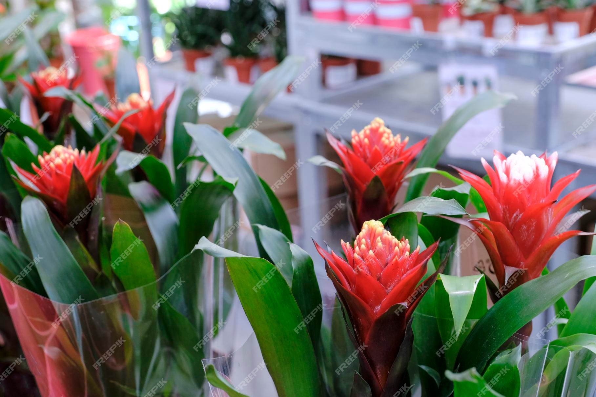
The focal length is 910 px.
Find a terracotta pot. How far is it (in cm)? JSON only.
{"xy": [576, 18], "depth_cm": 186.7}
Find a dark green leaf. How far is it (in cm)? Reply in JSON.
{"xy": [451, 131], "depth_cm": 113.3}
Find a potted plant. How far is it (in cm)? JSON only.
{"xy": [196, 32], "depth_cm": 251.8}
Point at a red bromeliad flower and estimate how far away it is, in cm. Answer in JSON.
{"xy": [380, 302], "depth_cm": 91.3}
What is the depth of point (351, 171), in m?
1.05
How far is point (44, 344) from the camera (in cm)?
105.8
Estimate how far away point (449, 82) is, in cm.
181.6
